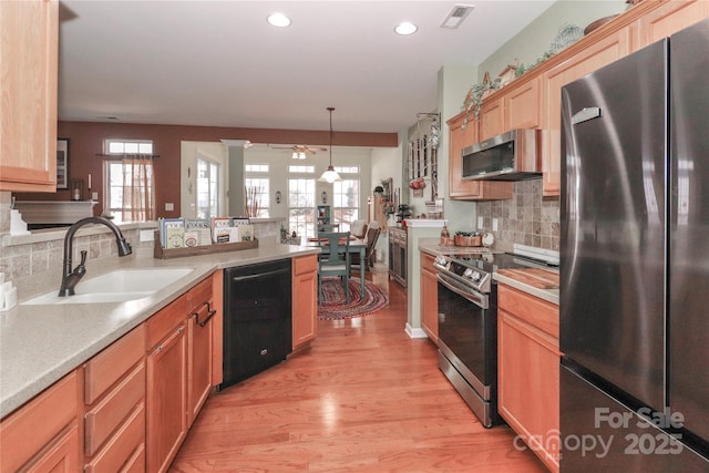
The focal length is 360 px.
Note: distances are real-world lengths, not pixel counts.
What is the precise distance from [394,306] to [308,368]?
1.99 meters

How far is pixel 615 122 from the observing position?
1.09 m

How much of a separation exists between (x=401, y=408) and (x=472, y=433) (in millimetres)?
432

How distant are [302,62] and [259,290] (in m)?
2.27

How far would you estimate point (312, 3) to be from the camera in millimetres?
2459

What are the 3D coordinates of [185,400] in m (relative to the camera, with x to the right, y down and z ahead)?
(-0.82, 0.80, 1.75)

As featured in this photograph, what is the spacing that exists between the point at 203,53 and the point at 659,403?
385cm

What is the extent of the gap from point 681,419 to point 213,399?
230 cm

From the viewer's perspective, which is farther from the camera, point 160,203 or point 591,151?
point 160,203

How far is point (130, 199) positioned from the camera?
5.98 meters

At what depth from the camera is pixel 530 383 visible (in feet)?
5.45

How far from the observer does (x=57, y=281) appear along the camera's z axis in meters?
1.67

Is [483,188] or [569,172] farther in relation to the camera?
[483,188]

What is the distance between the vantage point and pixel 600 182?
3.77ft

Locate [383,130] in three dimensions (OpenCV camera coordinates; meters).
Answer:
(0.53, -1.92, 6.48)

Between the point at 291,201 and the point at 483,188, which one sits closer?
the point at 483,188

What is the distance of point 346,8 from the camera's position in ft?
8.21

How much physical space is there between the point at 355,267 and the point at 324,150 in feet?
9.12

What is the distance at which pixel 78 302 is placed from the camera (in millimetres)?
1370

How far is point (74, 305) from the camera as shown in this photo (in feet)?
4.26

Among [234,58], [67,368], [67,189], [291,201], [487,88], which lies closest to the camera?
[67,368]

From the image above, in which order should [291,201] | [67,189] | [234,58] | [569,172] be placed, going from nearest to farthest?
1. [569,172]
2. [234,58]
3. [67,189]
4. [291,201]

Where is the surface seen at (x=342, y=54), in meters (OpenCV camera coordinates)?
(-0.11, -1.66, 3.28)
